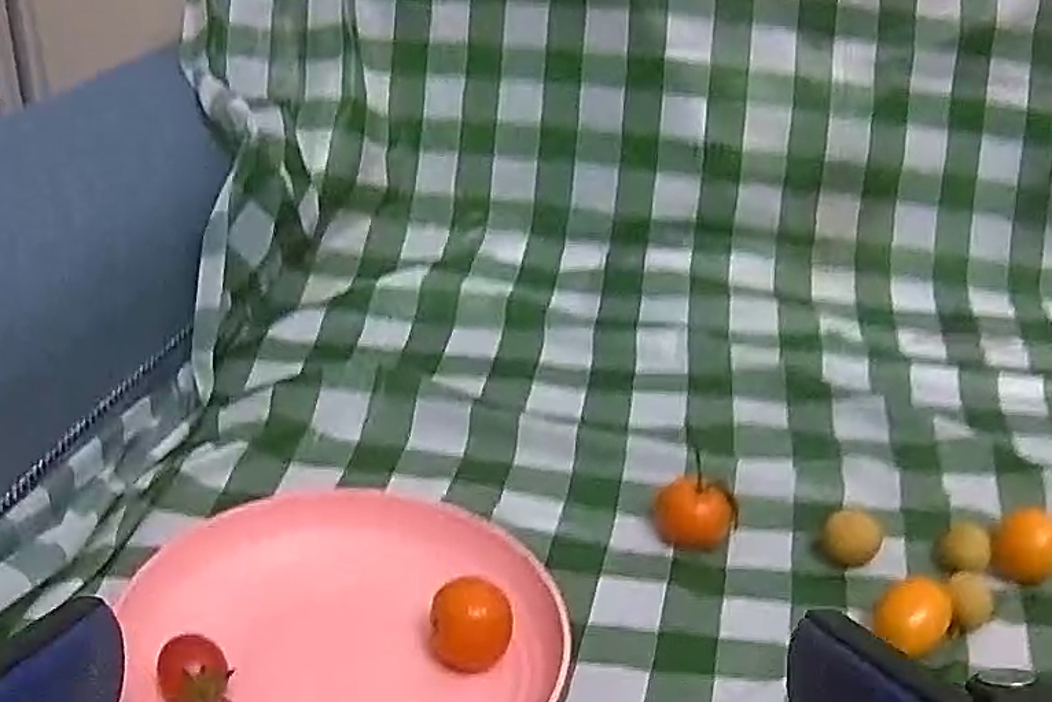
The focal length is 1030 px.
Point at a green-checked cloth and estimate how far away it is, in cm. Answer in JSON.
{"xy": [937, 129], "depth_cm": 67.8}
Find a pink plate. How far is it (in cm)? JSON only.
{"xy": [312, 588], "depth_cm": 46.9}
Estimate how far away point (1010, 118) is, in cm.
66.2
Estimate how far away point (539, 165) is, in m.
0.755
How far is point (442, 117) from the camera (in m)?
0.766
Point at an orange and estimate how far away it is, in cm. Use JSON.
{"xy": [471, 618], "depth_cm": 42.0}
